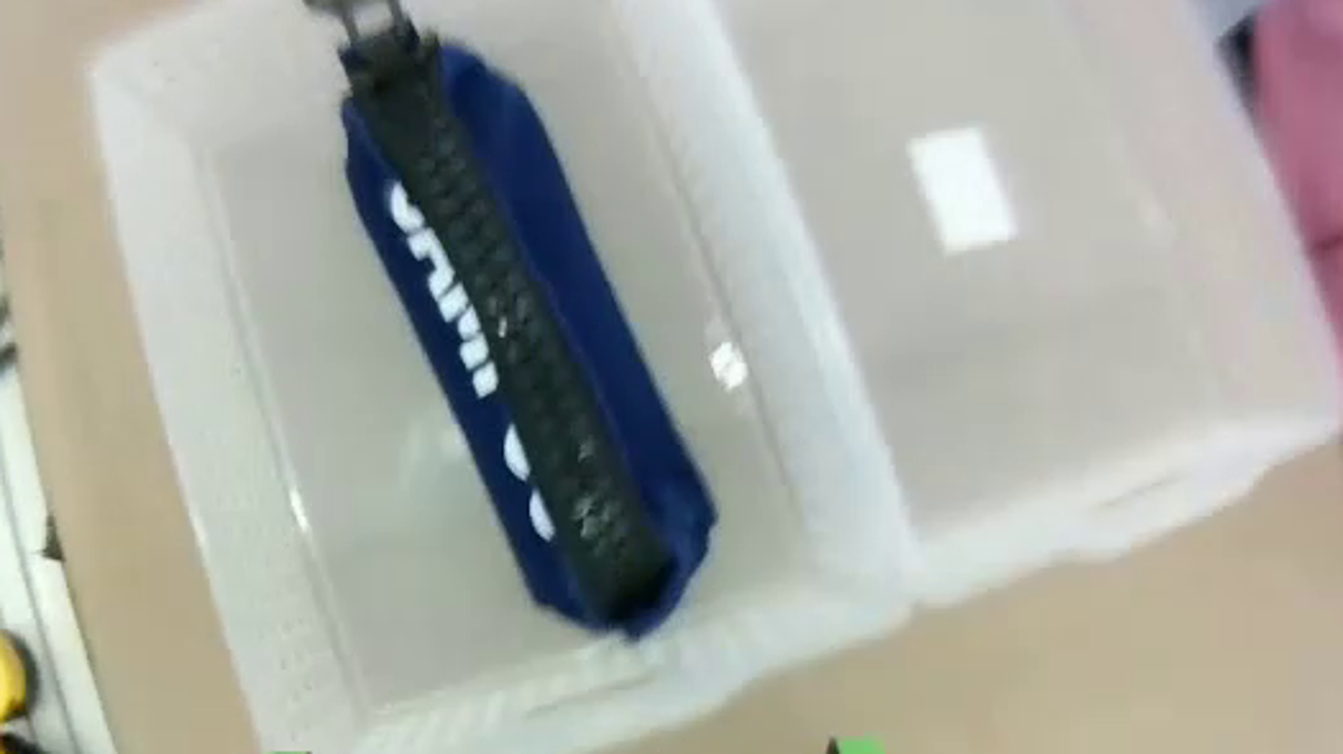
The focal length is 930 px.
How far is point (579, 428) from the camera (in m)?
0.267
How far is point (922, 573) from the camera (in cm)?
27.9
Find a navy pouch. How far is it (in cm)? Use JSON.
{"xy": [459, 185], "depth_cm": 26.5}
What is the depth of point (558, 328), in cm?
26.5
